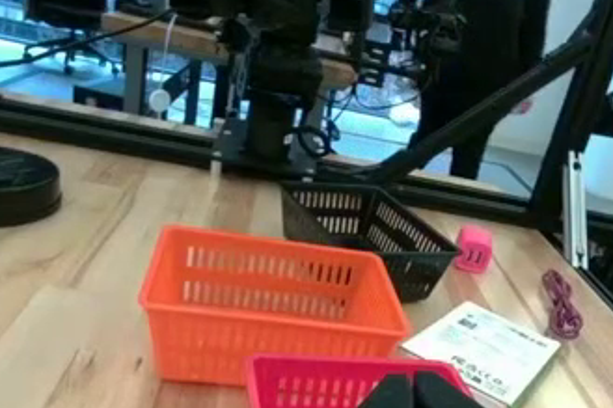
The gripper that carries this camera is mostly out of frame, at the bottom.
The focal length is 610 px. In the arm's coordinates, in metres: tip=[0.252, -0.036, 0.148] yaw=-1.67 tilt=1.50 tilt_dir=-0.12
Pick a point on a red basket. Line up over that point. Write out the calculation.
Red basket: at (310, 392)
Going straight down, the gripper lands: below the picture
Gap right in the picture ≈ -0.012 m
Gap up in the picture ≈ 0.176 m
Picture right, in the arm's axes = (cos(yaw), sin(yaw)) = (cos(-1.67), sin(-1.67)) = (-0.099, -0.995)
Picture up, in the arm's axes = (-sin(yaw), cos(yaw)) = (0.995, -0.099)
Move = gap right × picture right + gap up × picture up = -0.012 × (-0.099, -0.995) + 0.176 × (0.995, -0.099) = (0.176, -0.005) m
Goal = tip + move = (0.252, -0.036) + (0.176, -0.005) = (0.428, -0.041) m
Distance to move = √(0.176² + (-0.005)²) = 0.176 m
Lined up before the move (within 0.02 m)? 0.176 ≥ 0.02, so no
